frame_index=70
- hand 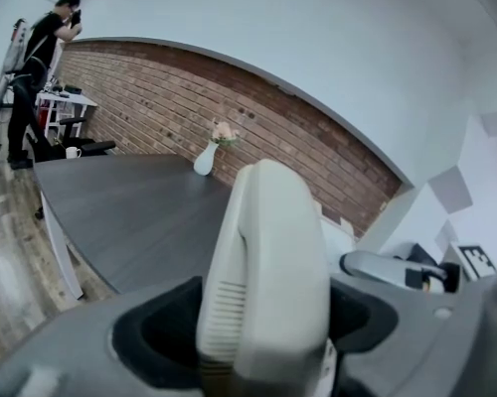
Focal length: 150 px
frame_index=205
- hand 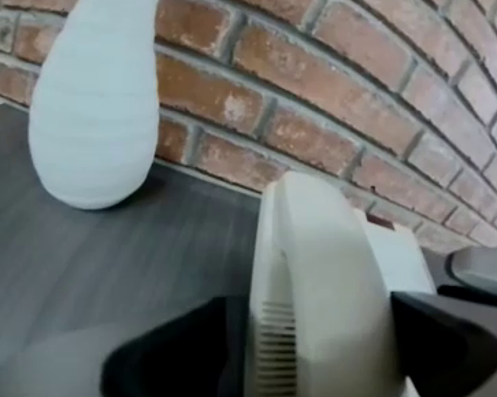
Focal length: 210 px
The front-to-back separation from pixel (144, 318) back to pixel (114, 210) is 6 centimeters.
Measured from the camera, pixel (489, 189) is 23 centimeters away.
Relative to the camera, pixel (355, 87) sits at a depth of 19 centimeters.
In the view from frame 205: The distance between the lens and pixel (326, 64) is 18 centimeters.
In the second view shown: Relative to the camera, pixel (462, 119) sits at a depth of 18 centimeters.
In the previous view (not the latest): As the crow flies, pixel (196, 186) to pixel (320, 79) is 84 centimeters.
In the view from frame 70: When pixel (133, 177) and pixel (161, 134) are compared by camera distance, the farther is pixel (161, 134).
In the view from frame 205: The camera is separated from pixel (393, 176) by 24 centimeters.
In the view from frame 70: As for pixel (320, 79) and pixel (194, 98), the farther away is pixel (194, 98).
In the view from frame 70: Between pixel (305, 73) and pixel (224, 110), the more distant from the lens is pixel (224, 110).
